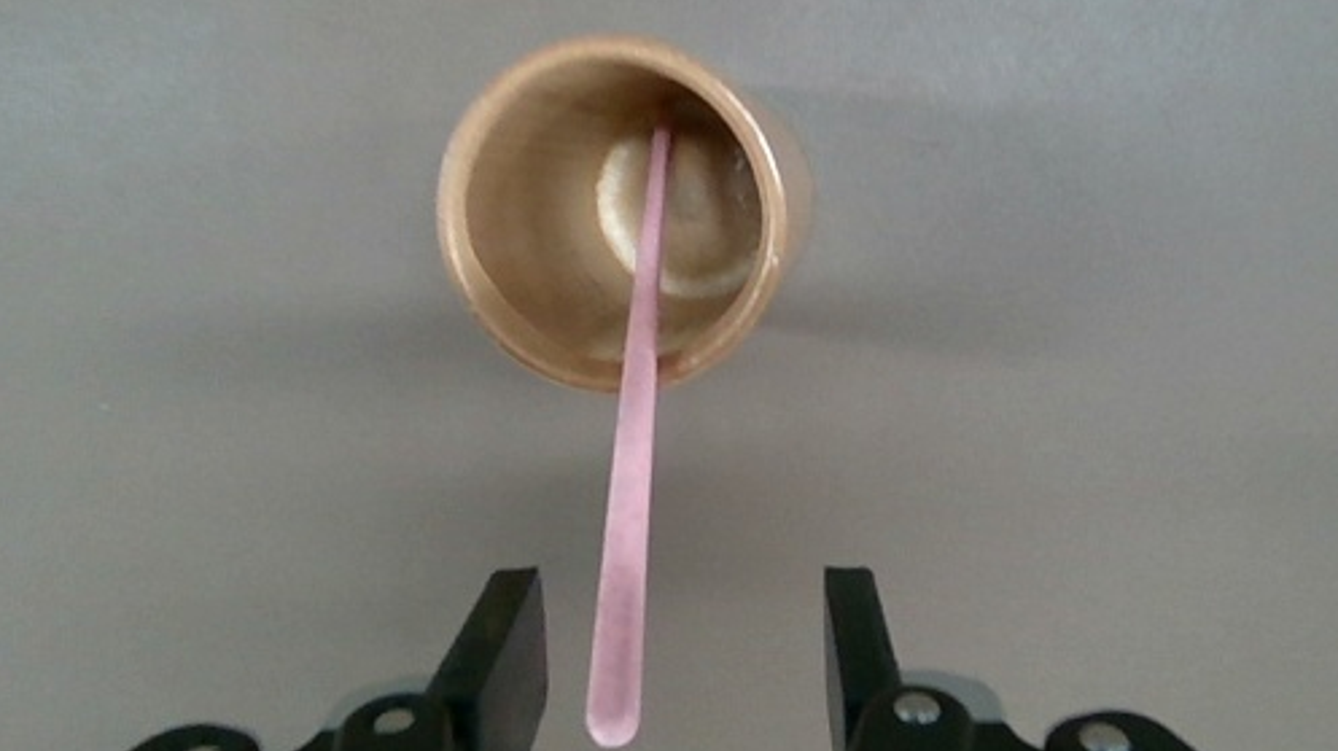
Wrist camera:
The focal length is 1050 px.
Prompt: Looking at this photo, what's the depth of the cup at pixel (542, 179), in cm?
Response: Its depth is about 30.7 centimetres.

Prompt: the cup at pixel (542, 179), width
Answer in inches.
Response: 3.4 inches

